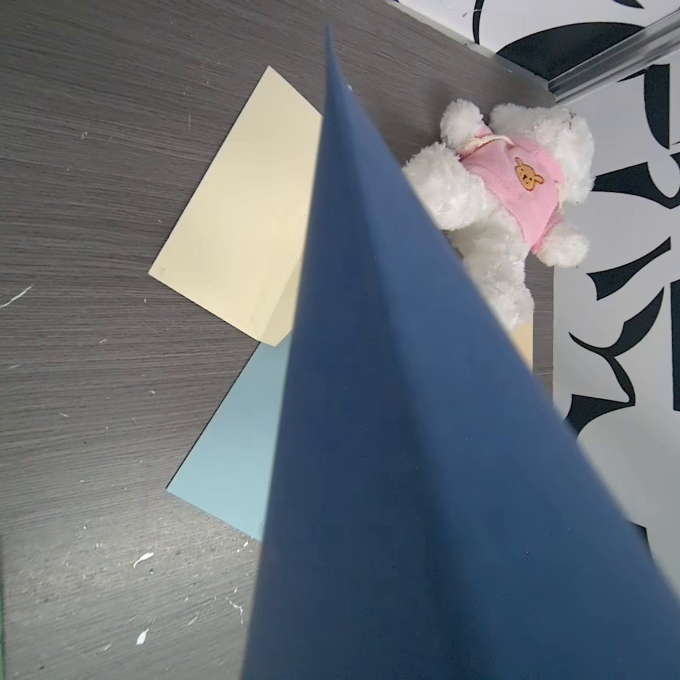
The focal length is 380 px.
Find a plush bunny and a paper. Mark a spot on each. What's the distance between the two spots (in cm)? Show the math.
Plush bunny: at (494, 182), depth ≈ 40.7 cm
Paper: at (229, 256), depth ≈ 34.0 cm
Offset in the image plane ≈ 28.1 cm
Depth offset = 40.7 − 34.0 = 6.7 cm
Total distance = √(offset in the image plane² + depth offset²) = √(28.1² + 6.7²) = 28.9 cm
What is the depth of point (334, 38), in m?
0.400
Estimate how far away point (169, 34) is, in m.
0.317
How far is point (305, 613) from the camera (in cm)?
6.4
